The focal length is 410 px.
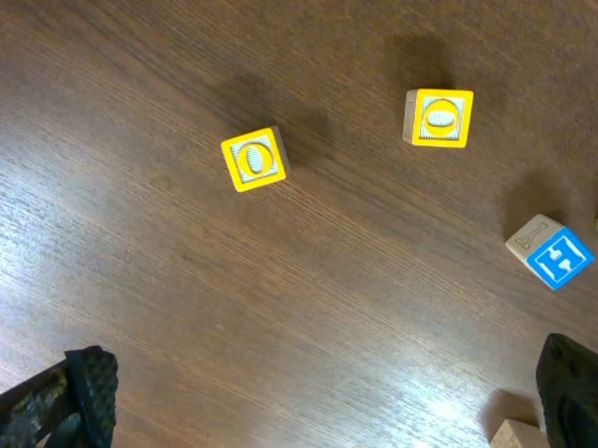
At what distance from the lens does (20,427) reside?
2.62 inches

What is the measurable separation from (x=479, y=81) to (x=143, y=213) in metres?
0.231

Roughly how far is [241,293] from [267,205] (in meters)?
0.067

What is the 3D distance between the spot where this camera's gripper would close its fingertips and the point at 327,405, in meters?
0.242

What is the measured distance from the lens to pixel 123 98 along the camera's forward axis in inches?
10.14

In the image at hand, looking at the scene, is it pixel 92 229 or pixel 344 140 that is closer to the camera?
pixel 344 140

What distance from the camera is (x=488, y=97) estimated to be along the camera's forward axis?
0.791ft

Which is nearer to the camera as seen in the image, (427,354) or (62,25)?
(62,25)

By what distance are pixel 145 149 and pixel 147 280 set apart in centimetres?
9.3

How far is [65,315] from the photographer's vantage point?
0.305 metres

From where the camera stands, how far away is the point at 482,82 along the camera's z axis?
23.9 centimetres

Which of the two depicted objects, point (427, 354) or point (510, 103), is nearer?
point (510, 103)

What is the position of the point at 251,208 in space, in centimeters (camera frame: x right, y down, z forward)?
(-3.2, -1.0, 27.1)

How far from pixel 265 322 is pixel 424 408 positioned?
0.140 metres

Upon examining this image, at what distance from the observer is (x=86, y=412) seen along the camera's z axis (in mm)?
84

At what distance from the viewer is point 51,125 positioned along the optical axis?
10.45 inches

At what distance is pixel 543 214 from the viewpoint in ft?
0.842

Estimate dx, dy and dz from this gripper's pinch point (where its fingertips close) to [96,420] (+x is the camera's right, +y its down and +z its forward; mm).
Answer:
(-46, 8, -8)

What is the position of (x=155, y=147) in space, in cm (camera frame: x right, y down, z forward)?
(-9.3, -5.0, 26.5)

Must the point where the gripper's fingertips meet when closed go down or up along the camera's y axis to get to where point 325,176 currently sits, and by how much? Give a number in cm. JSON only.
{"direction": "up", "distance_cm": 6.5}

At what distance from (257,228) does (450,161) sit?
0.133m

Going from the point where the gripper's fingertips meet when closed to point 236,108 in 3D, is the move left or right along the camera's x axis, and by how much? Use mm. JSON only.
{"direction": "left", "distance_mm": 42}

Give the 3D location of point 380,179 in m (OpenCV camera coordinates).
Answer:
(0.053, -0.029, 0.260)

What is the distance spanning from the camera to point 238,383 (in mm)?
311

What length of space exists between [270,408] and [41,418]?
0.885 feet
